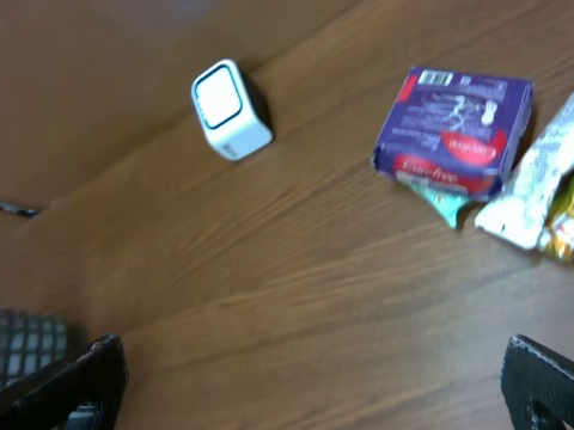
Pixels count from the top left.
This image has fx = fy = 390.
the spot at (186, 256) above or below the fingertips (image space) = above
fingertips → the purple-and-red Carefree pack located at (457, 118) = 13.2 inches
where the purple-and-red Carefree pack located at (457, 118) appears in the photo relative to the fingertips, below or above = above
